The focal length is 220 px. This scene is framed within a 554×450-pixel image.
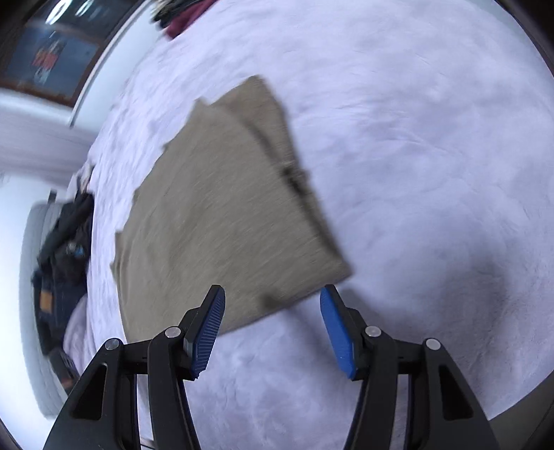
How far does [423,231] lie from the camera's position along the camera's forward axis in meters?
0.105

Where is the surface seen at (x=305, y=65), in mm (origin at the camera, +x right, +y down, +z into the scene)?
(30, -162, 175)

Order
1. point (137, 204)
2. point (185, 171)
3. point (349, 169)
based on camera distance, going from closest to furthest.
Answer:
point (349, 169) → point (185, 171) → point (137, 204)

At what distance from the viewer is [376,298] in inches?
4.47

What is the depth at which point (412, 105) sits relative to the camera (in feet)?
0.381

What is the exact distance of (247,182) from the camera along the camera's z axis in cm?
18.4

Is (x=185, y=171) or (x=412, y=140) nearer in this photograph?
(x=412, y=140)

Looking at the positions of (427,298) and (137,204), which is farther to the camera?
(137,204)

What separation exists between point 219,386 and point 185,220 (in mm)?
184

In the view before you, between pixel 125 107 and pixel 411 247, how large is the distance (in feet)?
3.363

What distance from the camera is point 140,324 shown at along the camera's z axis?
26.9cm

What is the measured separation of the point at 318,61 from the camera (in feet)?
0.549

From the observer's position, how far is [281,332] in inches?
5.73

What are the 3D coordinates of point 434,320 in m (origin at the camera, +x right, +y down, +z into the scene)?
(0.089, 0.052, 0.089)

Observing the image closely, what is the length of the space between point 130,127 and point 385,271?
2.294 ft

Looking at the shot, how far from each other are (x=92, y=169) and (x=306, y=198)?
1.356m

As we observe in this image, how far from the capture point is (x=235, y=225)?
0.605ft

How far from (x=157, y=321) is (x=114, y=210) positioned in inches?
13.96

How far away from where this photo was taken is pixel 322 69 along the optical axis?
16.4cm

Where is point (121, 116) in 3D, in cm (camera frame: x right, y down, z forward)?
(-62.9, -45.7, 64.0)

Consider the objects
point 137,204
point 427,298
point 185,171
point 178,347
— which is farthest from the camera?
point 137,204

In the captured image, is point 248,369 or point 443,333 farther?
point 248,369

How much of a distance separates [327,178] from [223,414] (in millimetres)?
251
